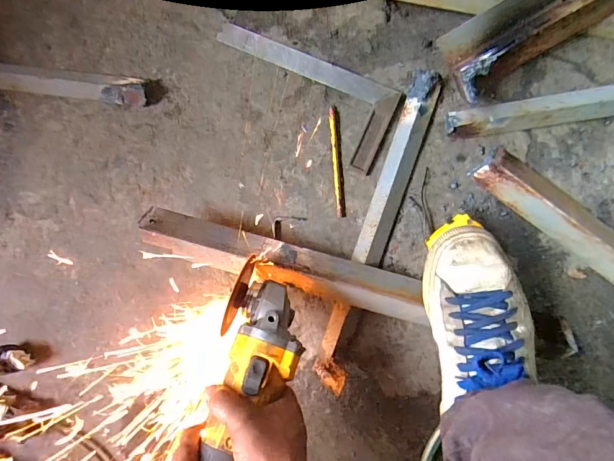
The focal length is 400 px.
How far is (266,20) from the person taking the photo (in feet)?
1.713

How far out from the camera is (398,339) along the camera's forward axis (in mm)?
519

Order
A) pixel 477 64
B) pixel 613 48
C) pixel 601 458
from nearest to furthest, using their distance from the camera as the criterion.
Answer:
pixel 601 458 → pixel 477 64 → pixel 613 48

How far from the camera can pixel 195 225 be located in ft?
1.555

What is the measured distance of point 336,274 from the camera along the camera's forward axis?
47.9 cm

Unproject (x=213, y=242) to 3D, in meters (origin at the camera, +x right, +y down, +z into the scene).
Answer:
(-0.112, 0.014, 0.474)

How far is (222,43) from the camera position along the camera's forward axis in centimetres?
52.4

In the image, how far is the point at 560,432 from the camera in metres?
0.221

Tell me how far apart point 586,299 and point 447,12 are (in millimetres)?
409

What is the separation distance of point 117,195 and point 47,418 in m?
0.276

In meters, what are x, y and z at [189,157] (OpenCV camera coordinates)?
(-0.157, -0.097, 0.526)

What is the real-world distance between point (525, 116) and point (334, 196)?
0.248 meters

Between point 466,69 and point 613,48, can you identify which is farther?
point 613,48

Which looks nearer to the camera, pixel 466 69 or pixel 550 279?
pixel 466 69

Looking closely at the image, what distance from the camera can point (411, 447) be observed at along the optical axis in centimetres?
52.5

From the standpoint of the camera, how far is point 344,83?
509 mm

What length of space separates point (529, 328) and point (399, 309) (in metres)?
0.137

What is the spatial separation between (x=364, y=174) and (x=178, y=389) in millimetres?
380

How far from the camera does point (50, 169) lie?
0.547 meters

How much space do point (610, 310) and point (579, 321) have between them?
0.040 meters

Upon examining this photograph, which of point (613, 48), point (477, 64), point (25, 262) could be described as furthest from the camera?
point (25, 262)

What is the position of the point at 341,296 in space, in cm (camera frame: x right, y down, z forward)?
(4.1, 7.9, 47.5)
